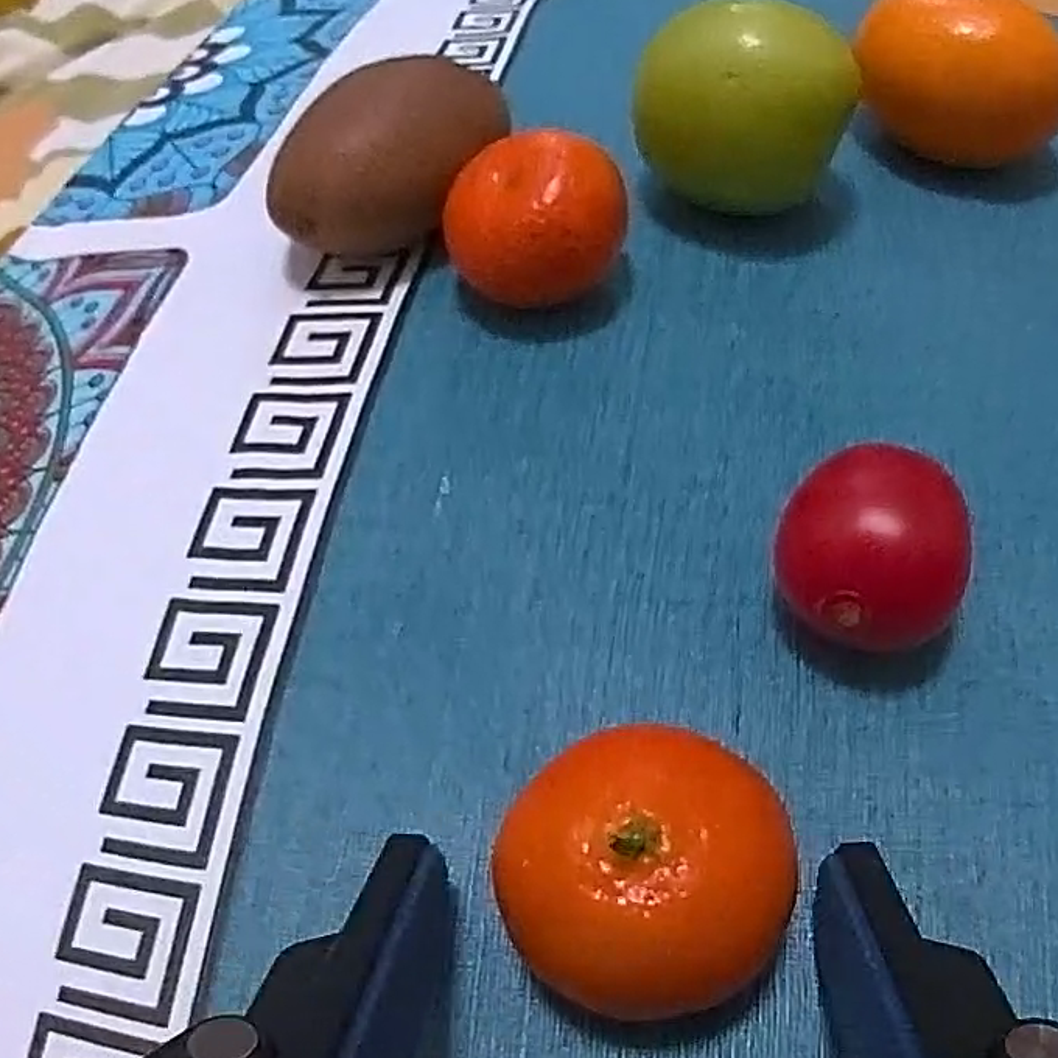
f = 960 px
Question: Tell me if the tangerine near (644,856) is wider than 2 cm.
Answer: yep

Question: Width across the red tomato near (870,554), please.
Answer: approx. 2.9 cm

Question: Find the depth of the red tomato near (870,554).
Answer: approx. 13.1 cm

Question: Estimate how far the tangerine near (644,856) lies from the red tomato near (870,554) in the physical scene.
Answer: approx. 5.5 cm

